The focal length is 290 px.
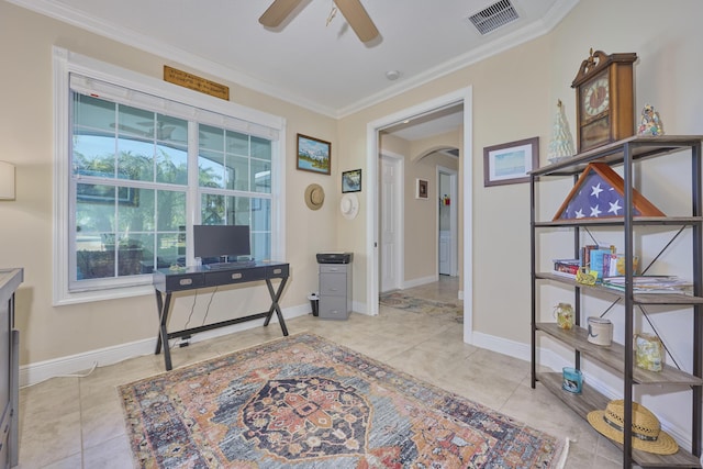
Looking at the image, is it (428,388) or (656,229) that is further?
(428,388)

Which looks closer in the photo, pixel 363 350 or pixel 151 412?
pixel 151 412

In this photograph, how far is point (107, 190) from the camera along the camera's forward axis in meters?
2.48

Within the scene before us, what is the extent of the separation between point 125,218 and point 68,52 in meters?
1.30

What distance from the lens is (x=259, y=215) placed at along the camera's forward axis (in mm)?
3486

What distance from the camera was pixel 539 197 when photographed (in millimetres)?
2416

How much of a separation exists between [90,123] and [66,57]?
47cm

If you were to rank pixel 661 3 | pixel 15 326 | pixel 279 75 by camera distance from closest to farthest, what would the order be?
pixel 661 3 < pixel 15 326 < pixel 279 75

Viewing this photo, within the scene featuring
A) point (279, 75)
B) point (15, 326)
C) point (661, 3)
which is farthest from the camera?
point (279, 75)

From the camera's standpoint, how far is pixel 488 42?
2.60 m

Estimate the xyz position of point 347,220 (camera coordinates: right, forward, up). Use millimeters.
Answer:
(-54, 4094, 201)

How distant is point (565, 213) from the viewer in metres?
1.87

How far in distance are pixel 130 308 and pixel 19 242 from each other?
2.85ft

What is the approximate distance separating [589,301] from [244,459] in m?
2.33

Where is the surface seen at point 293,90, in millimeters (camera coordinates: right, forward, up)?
(-702, 3541, 1751)

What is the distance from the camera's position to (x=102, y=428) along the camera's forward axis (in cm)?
161

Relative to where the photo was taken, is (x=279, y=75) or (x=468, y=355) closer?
(x=468, y=355)

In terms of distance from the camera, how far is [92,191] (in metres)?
2.42

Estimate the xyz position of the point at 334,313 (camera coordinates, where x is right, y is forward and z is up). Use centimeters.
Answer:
(-21, 361, -98)

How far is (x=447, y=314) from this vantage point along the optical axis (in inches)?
150

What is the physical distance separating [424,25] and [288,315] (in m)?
3.30

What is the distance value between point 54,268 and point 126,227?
0.55 m

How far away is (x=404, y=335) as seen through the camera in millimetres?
3070
